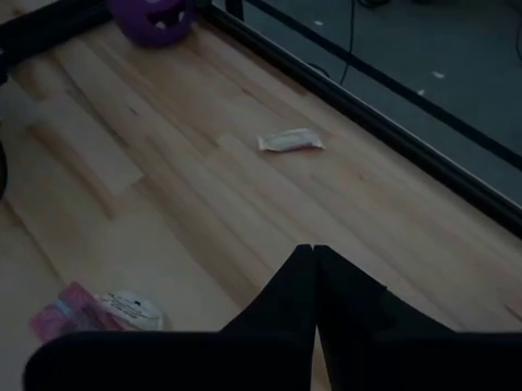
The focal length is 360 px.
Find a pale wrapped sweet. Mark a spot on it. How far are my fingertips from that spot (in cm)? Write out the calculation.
Where the fingertips would meet: at (315, 259), depth ≈ 10.9 cm
Pale wrapped sweet: at (289, 140), depth ≈ 44.9 cm
Ahead = object depth - fingertip depth = 44.9 - 10.9 = 34.0 cm
Right of the fingertips ≈ 0.0 cm
Down from the fingertips ≈ -9.2 cm
Straight-line distance = √(ahead² + right² + down²) = √(34.0² + 0.0² + (-9.2)²) = 35.2 cm
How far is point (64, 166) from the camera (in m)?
0.435
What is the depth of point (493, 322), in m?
0.349
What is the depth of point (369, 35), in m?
1.921
